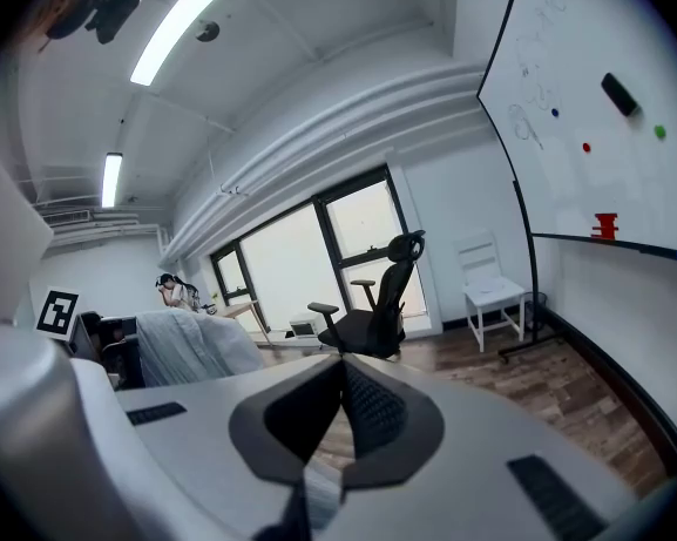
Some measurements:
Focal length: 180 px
The range from the camera to the spot at pixel <447, 269> is 1.44 metres.
From the lens, the spot at pixel <298, 306> is about 2.55 metres away.
distance from the spot at pixel <219, 234> to the spot at pixel <256, 249> is roughly 0.67 metres
